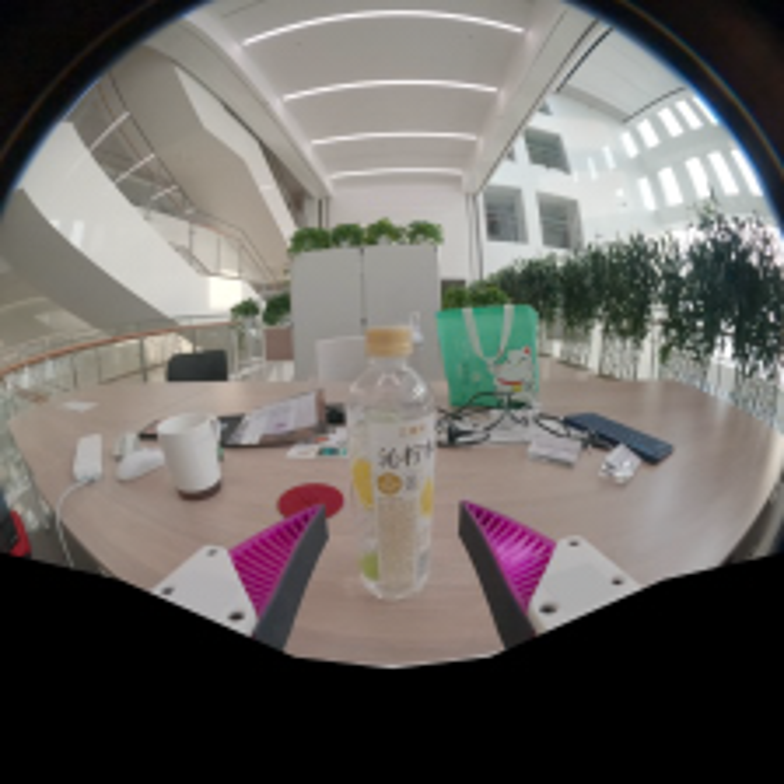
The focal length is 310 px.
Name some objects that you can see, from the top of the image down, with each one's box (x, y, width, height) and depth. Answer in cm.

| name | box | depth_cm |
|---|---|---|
| green potted plant | [364, 217, 42, 28] | 300.8 |
| green potted plant | [406, 220, 38, 25] | 301.7 |
| green potted plant | [332, 224, 32, 24] | 304.0 |
| green potted plant | [290, 228, 42, 28] | 301.5 |
| white cabinet | [290, 245, 154, 137] | 304.2 |
| green potted plant | [560, 248, 42, 120] | 297.8 |
| green potted plant | [441, 280, 70, 28] | 307.0 |
| green potted plant | [262, 290, 28, 36] | 334.6 |
| green potted plant | [231, 298, 28, 52] | 333.3 |
| green tote bag | [438, 304, 101, 102] | 71.9 |
| clear plastic bottle | [346, 326, 92, 272] | 18.2 |
| black office chair | [168, 350, 60, 32] | 156.6 |
| black cable | [438, 392, 90, 56] | 66.1 |
| white mug | [158, 413, 62, 87] | 33.1 |
| crumpled clear plastic wrapper | [598, 444, 42, 39] | 37.1 |
| red round coaster | [276, 483, 67, 35] | 38.9 |

